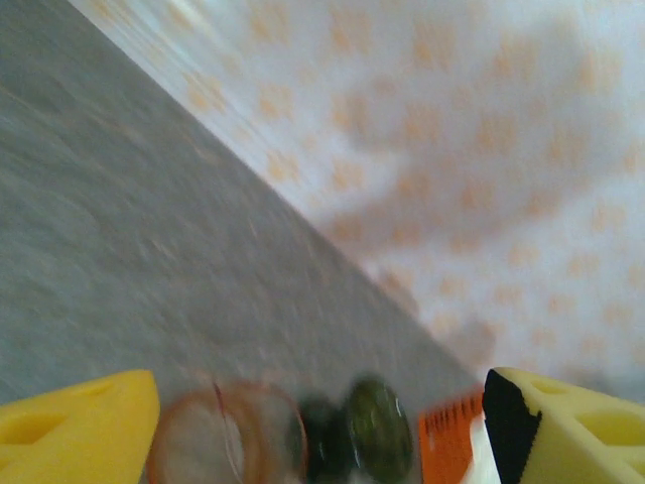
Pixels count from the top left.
Who's farther from the camera here, the green dripper at pixel (381,429) or the orange dripper at pixel (227,435)?
The green dripper
Who's farther from the camera here, point (47,78) or the filter pack at pixel (454,435)?
The filter pack at pixel (454,435)
Who's farther from the camera here, point (137,111) or point (328,276)?
Point (328,276)
Who's farther from the camera here, point (163,400) or point (266,222)?
Point (266,222)
Who's farther from the camera here, point (552,28) or point (608,144)?
Point (608,144)
Measure how far the filter pack at pixel (454,435) and the orange dripper at pixel (227,435) are from each other. (in centimetres) Round it.
Approximately 32 cm
